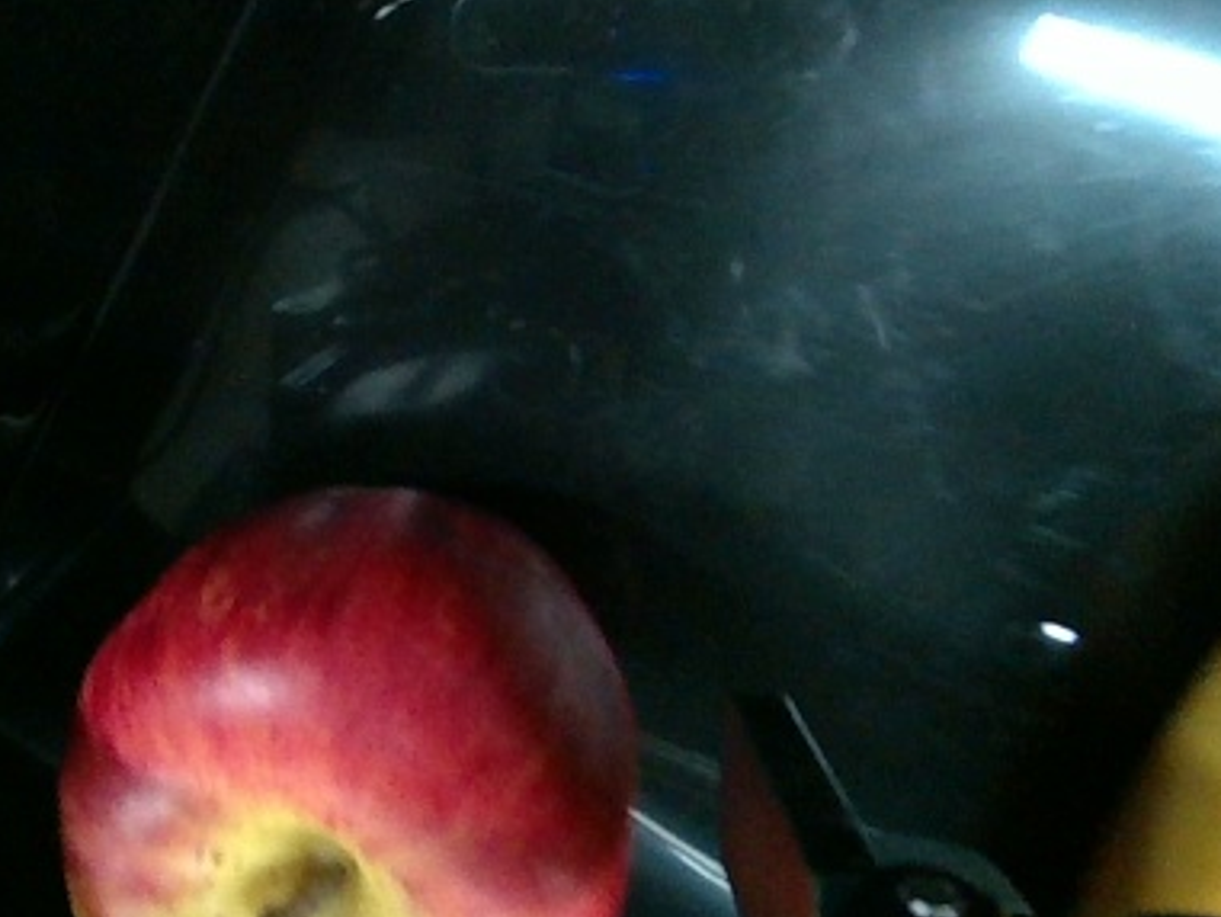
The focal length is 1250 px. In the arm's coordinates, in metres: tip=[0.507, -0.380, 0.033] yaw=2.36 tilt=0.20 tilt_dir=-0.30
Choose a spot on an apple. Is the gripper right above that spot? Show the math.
Apple: at (350, 764)
Where the gripper would land: (355, 759)
Gap right in the picture ≈ 0.008 m
Gap up in the picture ≈ 0.018 m
Picture right, in the arm's axes = (cos(yaw), sin(yaw)) = (cos(2.36), sin(2.36)) = (-0.710, 0.704)
Picture up, in the arm's axes = (-sin(yaw), cos(yaw)) = (-0.704, -0.710)
Move = gap right * picture right + gap up * picture up = 0.008 * (-0.710, 0.704) + 0.018 * (-0.704, -0.710) = (-0.018, -0.007) m
New position = tip + move = (0.507, -0.380) + (-0.018, -0.007) = (0.489, -0.387) m
Distance to move = sqrt((-0.018)^2 + (-0.007)^2) = 0.019 m
Lined up (within 0.02 m)? 0.019 < 0.02, so yes
